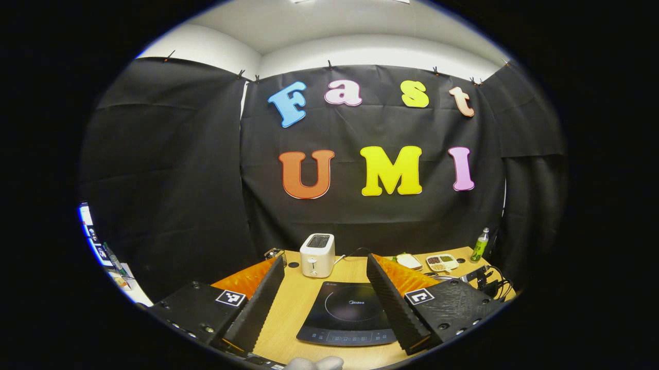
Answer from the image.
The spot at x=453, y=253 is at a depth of 625 mm.
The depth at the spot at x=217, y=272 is 643 mm.
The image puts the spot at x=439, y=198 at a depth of 768 mm.
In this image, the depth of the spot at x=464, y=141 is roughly 717 mm.
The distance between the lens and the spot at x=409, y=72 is 779 mm.
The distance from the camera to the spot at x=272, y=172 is 913 mm.
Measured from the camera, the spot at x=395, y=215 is 819 mm away.
